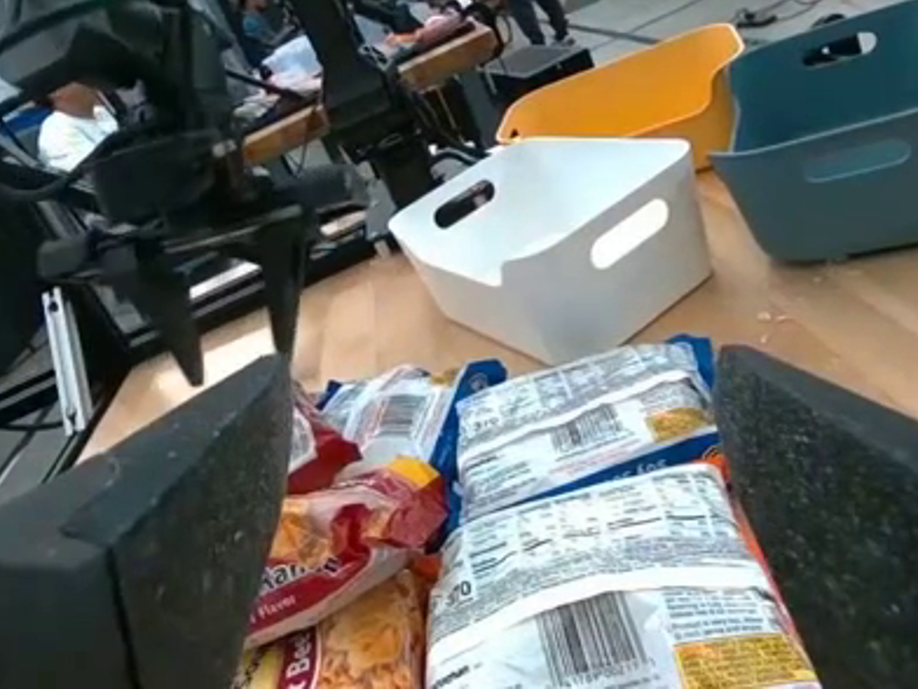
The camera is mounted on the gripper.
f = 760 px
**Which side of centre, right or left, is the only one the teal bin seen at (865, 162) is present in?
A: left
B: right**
B

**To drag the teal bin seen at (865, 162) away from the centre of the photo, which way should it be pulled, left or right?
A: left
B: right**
B

